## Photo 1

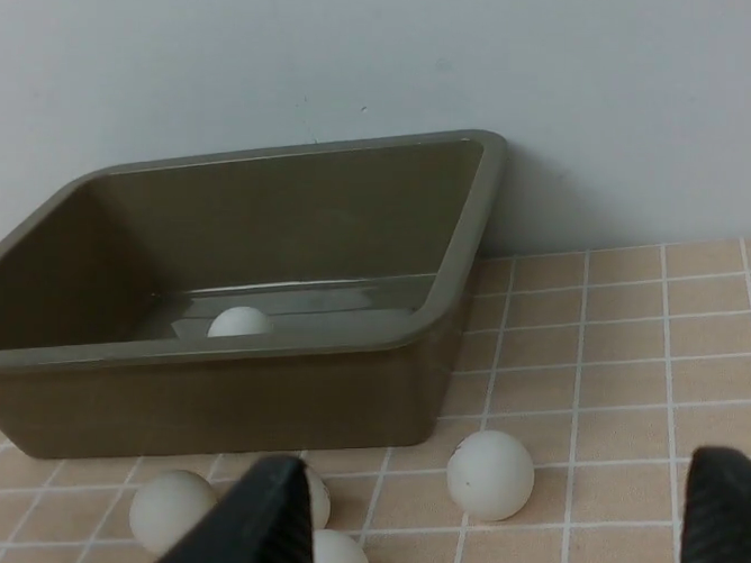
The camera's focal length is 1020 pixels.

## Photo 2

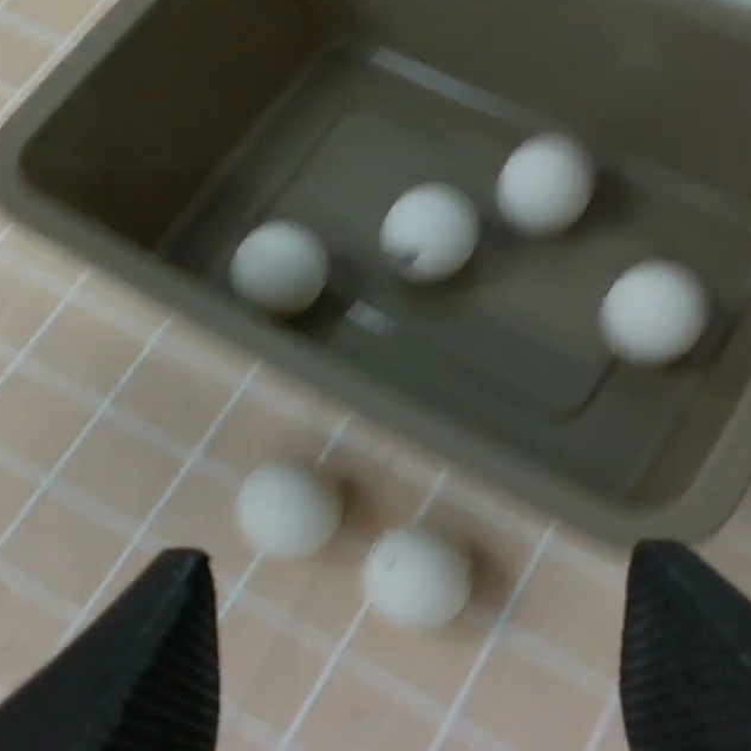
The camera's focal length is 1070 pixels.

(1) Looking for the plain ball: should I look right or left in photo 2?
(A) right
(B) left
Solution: A
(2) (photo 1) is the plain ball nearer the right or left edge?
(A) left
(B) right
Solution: B
